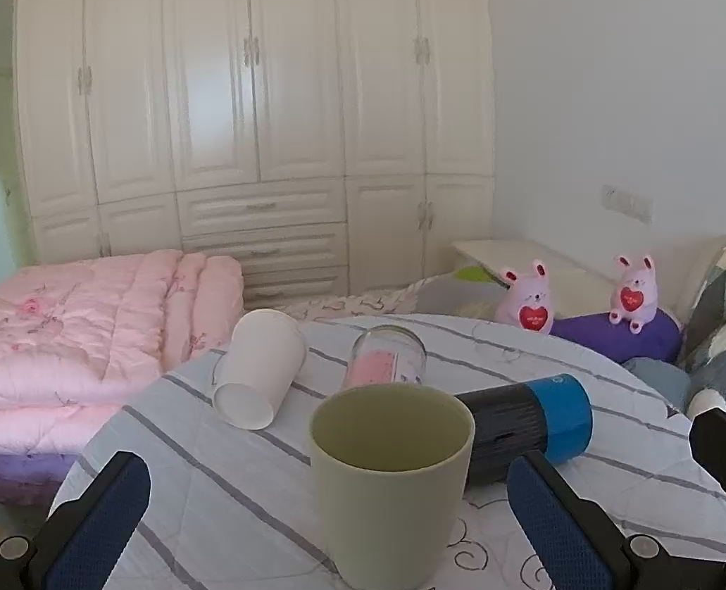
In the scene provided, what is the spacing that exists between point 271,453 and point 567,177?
1.689 m

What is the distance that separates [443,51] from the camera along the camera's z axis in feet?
6.180

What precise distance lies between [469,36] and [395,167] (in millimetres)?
813

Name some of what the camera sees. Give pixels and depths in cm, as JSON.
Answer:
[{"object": "folded pink quilt", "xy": [53, 359], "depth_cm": 72.3}, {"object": "white wardrobe", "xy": [251, 99], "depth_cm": 178.9}, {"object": "pale green cup", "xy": [392, 486], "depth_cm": 16.1}, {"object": "white paper cup", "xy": [258, 376], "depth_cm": 33.1}]

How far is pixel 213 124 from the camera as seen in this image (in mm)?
1788

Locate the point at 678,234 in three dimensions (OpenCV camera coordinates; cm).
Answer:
(97.7, -20.5, 107.3)

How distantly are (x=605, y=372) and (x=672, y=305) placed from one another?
2.598 feet

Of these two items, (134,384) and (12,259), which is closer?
(134,384)

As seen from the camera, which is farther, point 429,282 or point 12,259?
point 12,259

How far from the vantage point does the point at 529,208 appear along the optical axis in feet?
6.236

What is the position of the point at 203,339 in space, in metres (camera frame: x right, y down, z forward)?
(-0.391, 0.105, 1.016)

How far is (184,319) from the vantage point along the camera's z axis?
1.057 metres

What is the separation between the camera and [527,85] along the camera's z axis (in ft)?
5.683

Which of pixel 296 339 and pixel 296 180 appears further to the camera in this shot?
pixel 296 180

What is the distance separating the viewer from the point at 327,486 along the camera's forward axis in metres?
0.175

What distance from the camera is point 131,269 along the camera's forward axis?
1.311 meters

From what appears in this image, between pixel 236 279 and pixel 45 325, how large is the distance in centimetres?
69.1

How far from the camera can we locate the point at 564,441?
0.267 meters
